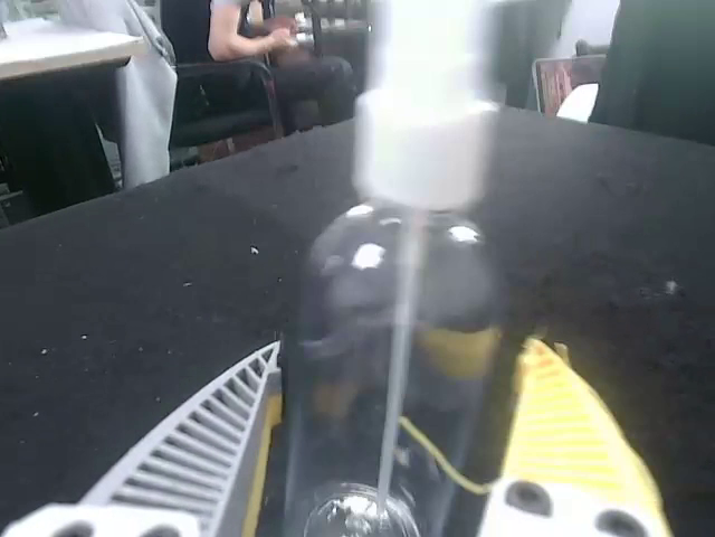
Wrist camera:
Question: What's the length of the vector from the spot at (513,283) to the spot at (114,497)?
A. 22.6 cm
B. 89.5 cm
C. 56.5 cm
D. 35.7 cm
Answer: A. 22.6 cm

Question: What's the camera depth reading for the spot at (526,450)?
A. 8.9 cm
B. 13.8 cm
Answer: A. 8.9 cm

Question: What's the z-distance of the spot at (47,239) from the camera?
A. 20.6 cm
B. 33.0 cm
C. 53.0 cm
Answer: B. 33.0 cm

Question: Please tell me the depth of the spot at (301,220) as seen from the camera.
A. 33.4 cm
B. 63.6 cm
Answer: A. 33.4 cm

